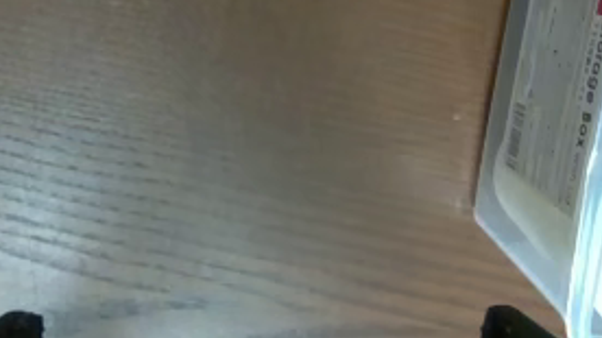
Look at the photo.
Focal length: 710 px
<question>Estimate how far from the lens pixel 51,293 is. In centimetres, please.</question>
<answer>Pixel 51,293 sits about 29.5 centimetres away.</answer>
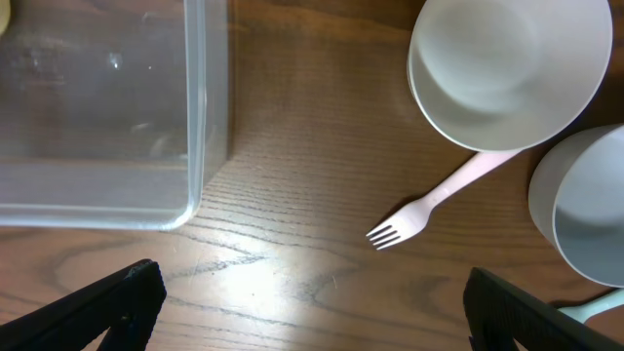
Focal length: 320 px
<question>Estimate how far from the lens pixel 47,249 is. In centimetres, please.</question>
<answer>Pixel 47,249 sits about 27.5 centimetres away.</answer>
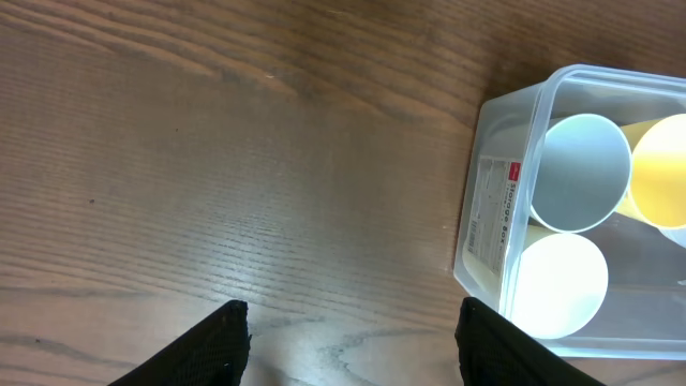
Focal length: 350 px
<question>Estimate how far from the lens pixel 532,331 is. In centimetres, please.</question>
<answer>Pixel 532,331 sits about 23.1 centimetres away.</answer>
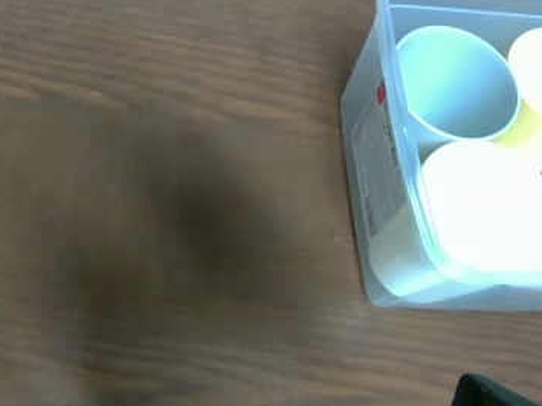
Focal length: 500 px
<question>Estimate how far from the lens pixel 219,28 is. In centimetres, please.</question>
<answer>Pixel 219,28 sits about 39.2 centimetres away.</answer>
